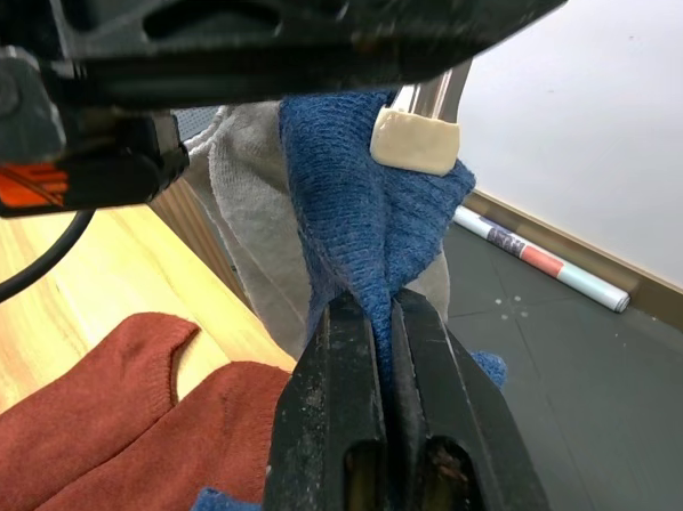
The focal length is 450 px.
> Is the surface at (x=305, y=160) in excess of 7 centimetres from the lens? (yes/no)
yes
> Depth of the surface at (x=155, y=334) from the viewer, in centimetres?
31.3
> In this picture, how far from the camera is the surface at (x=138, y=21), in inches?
2.5
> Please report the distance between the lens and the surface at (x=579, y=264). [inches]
40.5
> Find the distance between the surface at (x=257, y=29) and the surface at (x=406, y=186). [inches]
2.1
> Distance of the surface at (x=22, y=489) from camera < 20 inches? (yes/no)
yes
